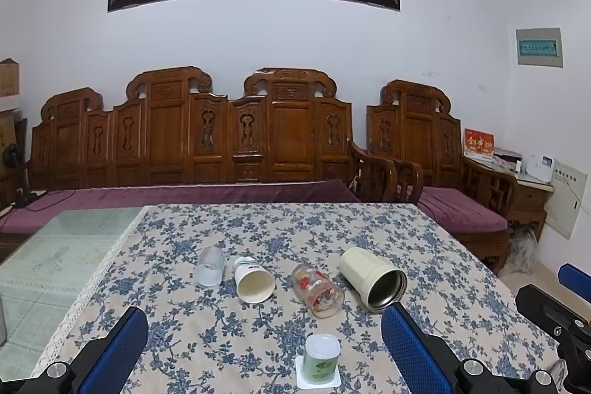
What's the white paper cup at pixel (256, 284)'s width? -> About 7.0cm.
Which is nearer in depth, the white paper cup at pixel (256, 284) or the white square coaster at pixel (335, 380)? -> The white square coaster.
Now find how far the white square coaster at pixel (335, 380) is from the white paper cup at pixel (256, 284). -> About 22.9cm.
